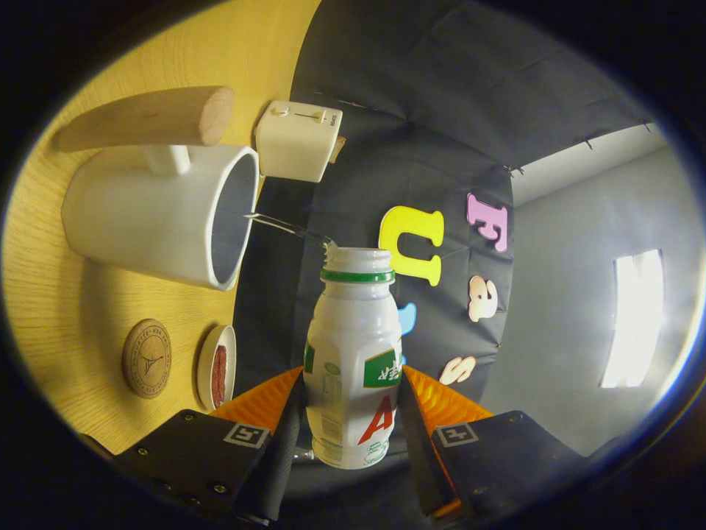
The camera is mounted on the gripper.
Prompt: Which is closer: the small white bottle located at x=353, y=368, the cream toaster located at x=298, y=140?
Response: the small white bottle

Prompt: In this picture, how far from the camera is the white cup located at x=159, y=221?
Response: about 92 millimeters

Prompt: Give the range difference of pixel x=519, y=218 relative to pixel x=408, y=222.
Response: about 1282 millimeters

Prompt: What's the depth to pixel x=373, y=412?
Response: about 103 millimeters

